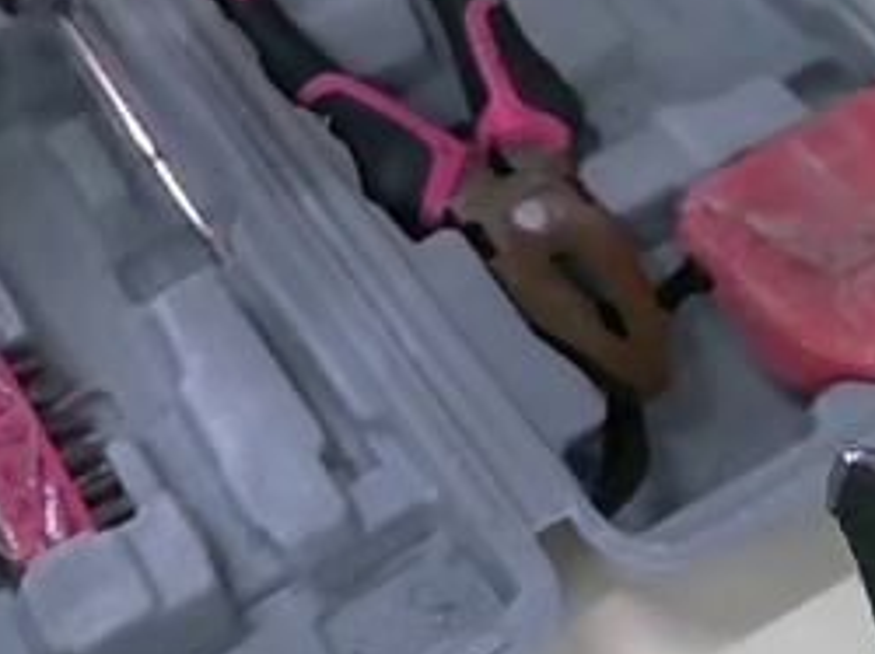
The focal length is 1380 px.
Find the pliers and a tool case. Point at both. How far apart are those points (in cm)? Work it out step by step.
Pliers: at (495, 180), depth ≈ 28.9 cm
Tool case: at (348, 442), depth ≈ 26.6 cm
Difference across the image ≈ 6.4 cm
Depth difference = 28.9 - 26.6 = 2.3 cm
Total distance = sqrt(difference across the image^2 + depth difference^2) = sqrt(6.4^2 + 2.3^2) = 6.8 cm
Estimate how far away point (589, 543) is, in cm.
25.5
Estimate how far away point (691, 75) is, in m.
0.29
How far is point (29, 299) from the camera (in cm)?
29.7
